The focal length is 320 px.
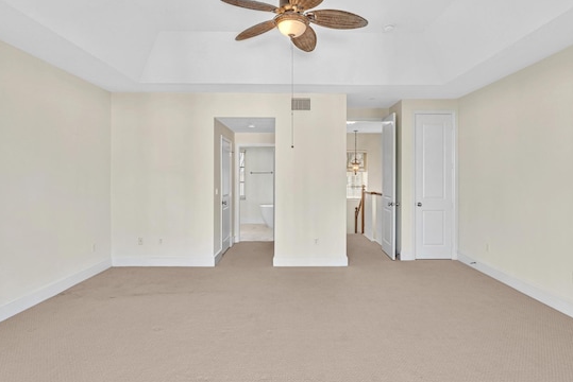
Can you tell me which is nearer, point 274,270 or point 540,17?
point 540,17

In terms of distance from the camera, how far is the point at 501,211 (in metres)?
4.08

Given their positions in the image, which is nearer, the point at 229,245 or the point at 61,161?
the point at 61,161

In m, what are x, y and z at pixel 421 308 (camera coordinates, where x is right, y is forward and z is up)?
(1.41, 3.26, -1.22)

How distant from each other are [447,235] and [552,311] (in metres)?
2.09

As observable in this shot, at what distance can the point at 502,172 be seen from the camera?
4040 mm

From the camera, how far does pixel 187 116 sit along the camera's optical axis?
4812mm

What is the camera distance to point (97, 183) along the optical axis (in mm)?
4530

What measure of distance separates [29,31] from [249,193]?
720 centimetres

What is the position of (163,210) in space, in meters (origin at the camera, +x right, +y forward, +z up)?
(-1.87, 4.88, -0.30)

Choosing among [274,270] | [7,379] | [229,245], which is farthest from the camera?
[229,245]

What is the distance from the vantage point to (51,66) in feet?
11.9

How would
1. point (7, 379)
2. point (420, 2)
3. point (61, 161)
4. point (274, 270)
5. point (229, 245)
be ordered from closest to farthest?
point (7, 379) → point (420, 2) → point (61, 161) → point (274, 270) → point (229, 245)

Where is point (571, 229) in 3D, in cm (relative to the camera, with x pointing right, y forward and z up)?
(282, 304, -38)

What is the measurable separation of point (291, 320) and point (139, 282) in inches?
88.3

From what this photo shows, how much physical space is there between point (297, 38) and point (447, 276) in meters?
3.64

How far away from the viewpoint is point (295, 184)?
15.9 ft

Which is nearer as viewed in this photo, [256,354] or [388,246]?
[256,354]

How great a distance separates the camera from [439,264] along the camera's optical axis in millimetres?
4875

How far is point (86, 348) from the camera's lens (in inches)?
101

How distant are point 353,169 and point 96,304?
22.8ft

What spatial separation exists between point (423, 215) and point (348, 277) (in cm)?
185

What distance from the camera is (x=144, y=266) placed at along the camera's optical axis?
15.9 ft
